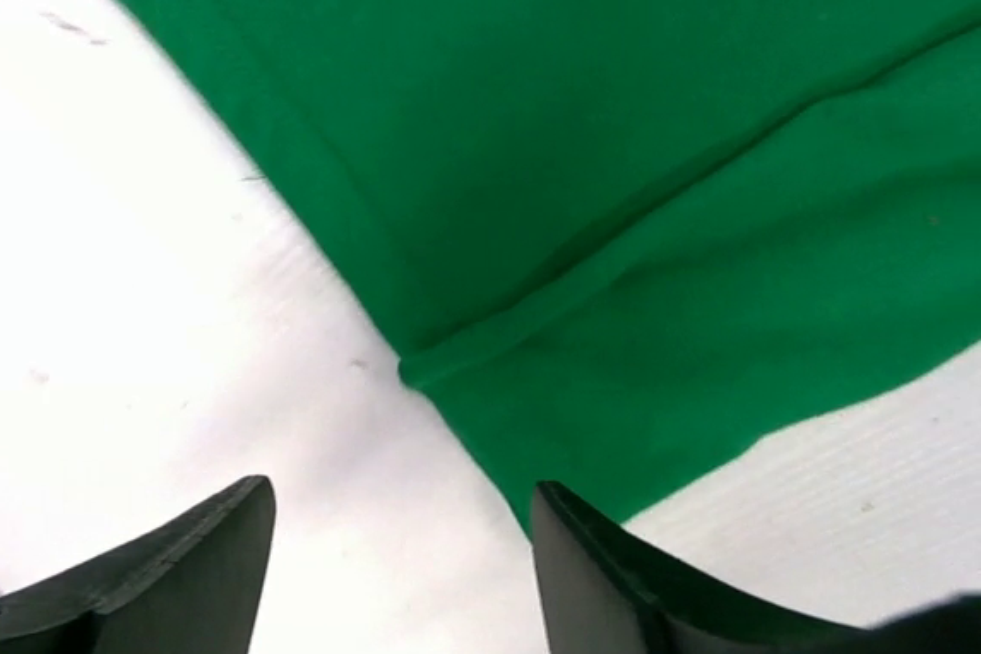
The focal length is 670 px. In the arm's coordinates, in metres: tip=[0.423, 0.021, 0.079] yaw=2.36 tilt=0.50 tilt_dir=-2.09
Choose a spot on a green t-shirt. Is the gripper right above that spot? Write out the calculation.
Green t-shirt: pixel (648, 231)
Spot straight below the gripper: (433, 400)
Error right in the picture ≈ 0.055 m
Error up in the picture ≈ 0.051 m
Picture right, in the arm's axes = (cos(yaw), sin(yaw)) = (cos(2.36), sin(2.36)) = (-0.710, 0.704)
Picture up, in the arm's axes = (-sin(yaw), cos(yaw)) = (-0.704, -0.710)
Move = error right * picture right + error up * picture up = 0.055 * (-0.710, 0.704) + 0.051 * (-0.704, -0.710) = (-0.075, 0.003) m
Target = tip + move = (0.423, 0.021) + (-0.075, 0.003) = (0.348, 0.024) m
Length of the move = sqrt((-0.075)^2 + 0.003^2) = 0.075 m
Lined up (within 0.02 m)? 0.075 >= 0.02, so no
